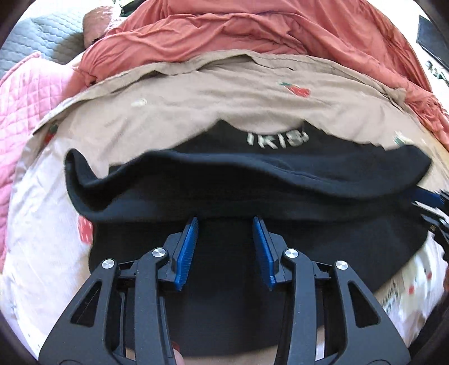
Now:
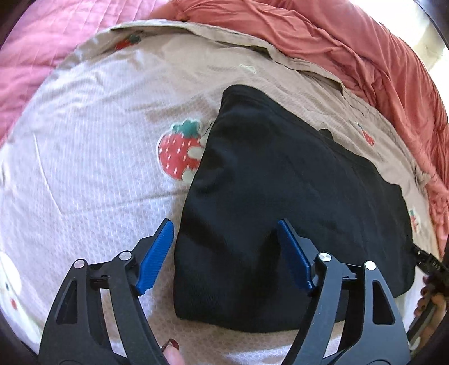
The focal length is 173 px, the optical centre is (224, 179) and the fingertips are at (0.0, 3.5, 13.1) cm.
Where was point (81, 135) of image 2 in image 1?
[41, 232]
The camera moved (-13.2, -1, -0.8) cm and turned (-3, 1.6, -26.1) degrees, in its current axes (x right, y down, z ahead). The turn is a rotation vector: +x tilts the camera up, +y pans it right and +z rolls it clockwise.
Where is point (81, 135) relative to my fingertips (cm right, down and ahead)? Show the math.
In image 1: (41, 232)
Lens distortion: too large to triangulate
Depth by eye ~ 13.8 cm
Right of the camera ~ -15.7 cm
Down from the camera ~ -4.8 cm
From the fingertips = (right, down, depth) - fingertips = (-15.7, -4.8, 13.8) - (0.0, 3.5, 13.1) = (-15.7, -8.3, 0.7) cm
Would closing now pinch that exact spot? no
